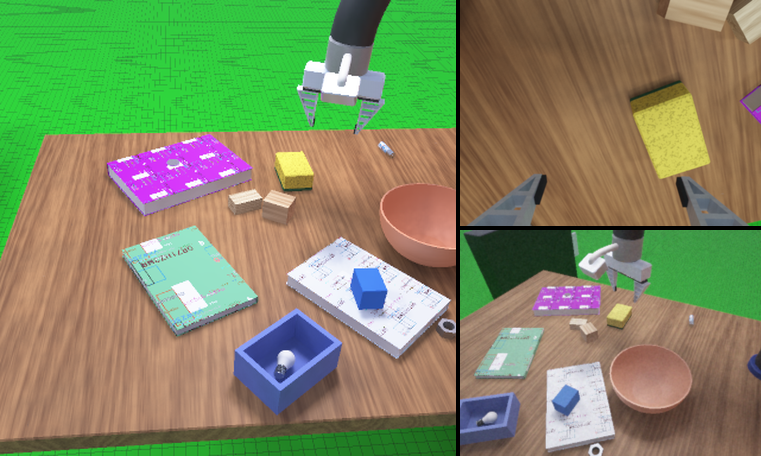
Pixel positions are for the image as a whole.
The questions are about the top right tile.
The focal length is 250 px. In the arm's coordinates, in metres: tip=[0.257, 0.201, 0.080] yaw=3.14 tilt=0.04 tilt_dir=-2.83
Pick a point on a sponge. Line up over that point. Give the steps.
Sponge: pixel (670, 129)
Spot straight below the gripper: (607, 84)
Gap right in the image ≈ 0.061 m
Gap up in the image ≈ -0.033 m
Image right, in the arm's axes = (cos(yaw), sin(yaw)) = (cos(3.14), sin(3.14)) = (-1.000, 0.002)
Image up, in the arm's axes = (-sin(yaw), cos(yaw)) = (-0.002, -1.000)
Move = gap right × image right + gap up × image up = 0.061 × (-1.000, 0.002) + (-0.033) × (-0.002, -1.000) = (-0.061, 0.033) m
New position = tip + move = (0.257, 0.201) + (-0.061, 0.033) = (0.196, 0.234) m
Distance to move = √((-0.061)² + 0.033²) = 0.069 m
Lined up already (within 0.02 m)? 0.069 ≥ 0.02, so no
